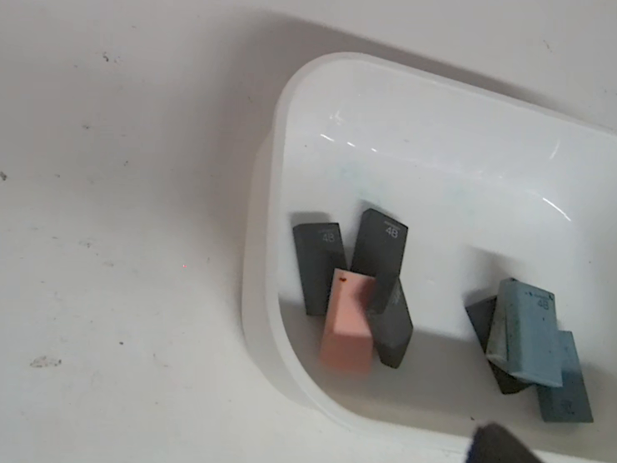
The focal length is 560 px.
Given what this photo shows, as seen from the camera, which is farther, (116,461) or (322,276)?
(322,276)

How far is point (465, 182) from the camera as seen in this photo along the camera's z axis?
377 mm

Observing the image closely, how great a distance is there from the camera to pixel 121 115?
0.289m

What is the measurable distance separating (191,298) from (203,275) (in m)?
0.013

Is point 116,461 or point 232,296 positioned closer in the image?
point 116,461

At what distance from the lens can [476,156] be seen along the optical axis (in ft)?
1.188

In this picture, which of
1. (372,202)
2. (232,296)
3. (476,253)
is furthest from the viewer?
(476,253)

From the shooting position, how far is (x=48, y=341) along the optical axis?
0.813 ft

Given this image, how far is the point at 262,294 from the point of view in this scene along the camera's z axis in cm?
23.7

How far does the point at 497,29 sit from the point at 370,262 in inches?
8.76

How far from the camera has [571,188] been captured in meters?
0.387

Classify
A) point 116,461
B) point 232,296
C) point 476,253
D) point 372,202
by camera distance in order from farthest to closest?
point 476,253
point 372,202
point 232,296
point 116,461

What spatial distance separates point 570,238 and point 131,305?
280 millimetres

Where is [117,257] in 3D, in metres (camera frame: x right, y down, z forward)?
(-0.095, 0.012, 0.271)

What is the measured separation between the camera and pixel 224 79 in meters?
0.324

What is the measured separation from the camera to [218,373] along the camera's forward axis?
0.281 m

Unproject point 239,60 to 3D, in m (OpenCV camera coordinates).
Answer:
(-0.043, -0.098, 0.332)

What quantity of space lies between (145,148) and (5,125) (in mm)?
74

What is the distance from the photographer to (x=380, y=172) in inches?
13.83

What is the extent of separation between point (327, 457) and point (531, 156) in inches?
7.85

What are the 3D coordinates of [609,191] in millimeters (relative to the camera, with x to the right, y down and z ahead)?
(172, -26, 378)

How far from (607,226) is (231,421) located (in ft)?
0.837

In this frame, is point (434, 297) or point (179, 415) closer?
point (179, 415)
